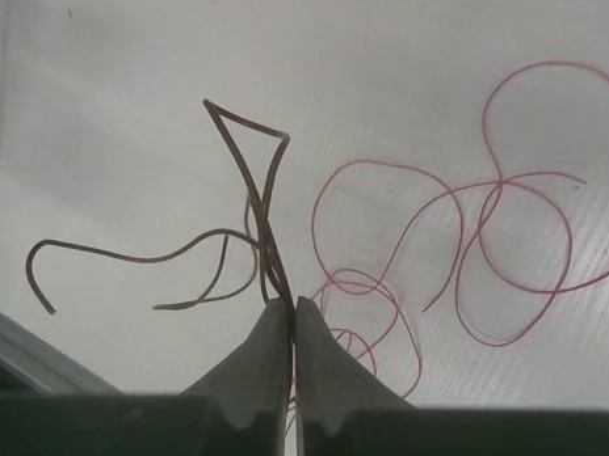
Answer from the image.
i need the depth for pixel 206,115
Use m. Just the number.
0.359

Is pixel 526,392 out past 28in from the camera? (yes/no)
No.

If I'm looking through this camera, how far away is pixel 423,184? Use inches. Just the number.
12.0

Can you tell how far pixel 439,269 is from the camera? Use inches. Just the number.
11.9

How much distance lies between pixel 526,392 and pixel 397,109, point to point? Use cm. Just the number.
18.0

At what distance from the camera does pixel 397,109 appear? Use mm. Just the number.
308

